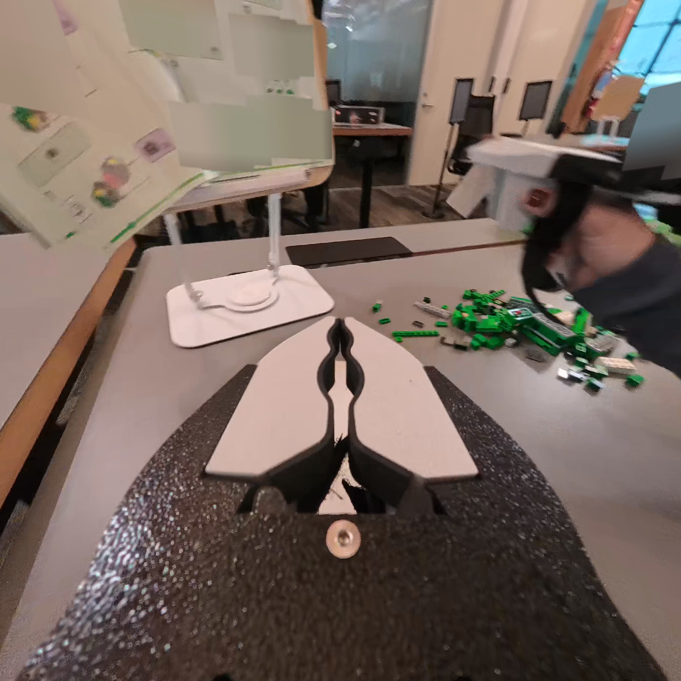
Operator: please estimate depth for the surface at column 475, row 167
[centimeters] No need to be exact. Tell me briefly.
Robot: From the lens, the surface at column 475, row 167 is about 254 centimeters away.
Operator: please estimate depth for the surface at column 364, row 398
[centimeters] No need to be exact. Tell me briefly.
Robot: From the lens, the surface at column 364, row 398 is about 8 centimeters away.
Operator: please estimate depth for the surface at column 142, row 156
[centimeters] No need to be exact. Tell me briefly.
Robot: From the lens, the surface at column 142, row 156 is about 23 centimeters away.
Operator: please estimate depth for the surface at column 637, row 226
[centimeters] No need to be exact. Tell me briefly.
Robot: From the lens, the surface at column 637, row 226 is about 21 centimeters away.
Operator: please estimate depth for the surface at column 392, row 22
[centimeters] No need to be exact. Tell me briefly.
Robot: From the lens, the surface at column 392, row 22 is about 300 centimeters away.
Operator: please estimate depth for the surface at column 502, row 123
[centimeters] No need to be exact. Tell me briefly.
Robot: From the lens, the surface at column 502, row 123 is about 397 centimeters away.
